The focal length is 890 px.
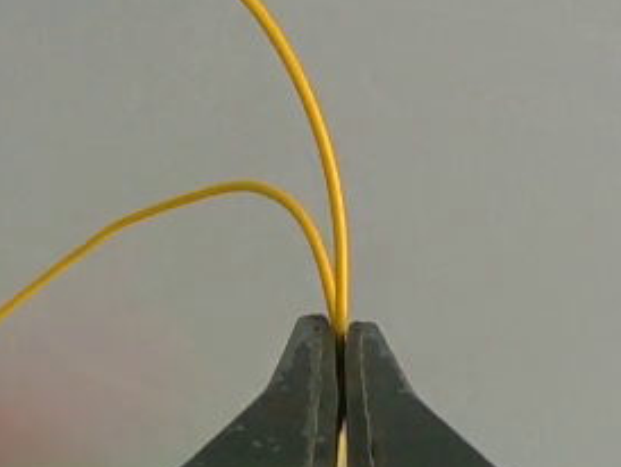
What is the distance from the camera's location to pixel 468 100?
0.872 ft

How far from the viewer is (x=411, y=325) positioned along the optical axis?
1.153 ft

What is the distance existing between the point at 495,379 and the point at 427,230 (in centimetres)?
10.3

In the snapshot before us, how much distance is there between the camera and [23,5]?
24.1 centimetres

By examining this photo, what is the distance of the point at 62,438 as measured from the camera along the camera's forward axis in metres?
0.413

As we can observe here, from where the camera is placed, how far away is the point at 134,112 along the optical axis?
270mm

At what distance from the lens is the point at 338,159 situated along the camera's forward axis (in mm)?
285

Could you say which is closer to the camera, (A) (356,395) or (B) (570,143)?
(A) (356,395)

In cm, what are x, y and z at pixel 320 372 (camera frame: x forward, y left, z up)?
(11.5, -0.1, -1.8)

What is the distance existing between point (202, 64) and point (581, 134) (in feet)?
0.391

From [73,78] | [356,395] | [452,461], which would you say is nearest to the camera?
[452,461]

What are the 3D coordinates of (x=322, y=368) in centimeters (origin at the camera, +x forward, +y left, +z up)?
(11.8, -0.2, -1.8)

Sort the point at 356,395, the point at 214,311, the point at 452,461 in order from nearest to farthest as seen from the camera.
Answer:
the point at 452,461, the point at 356,395, the point at 214,311

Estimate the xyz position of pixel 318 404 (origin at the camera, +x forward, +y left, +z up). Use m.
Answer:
(0.103, -0.001, -0.020)

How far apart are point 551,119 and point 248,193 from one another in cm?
10.1

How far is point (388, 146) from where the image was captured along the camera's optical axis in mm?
280

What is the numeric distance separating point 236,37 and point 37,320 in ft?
0.515

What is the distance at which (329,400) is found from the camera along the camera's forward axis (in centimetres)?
10.6

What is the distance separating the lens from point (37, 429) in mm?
406

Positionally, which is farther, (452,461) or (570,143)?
(570,143)

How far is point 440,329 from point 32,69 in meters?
0.184

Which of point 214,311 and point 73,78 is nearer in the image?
point 73,78

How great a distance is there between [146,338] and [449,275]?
0.405ft
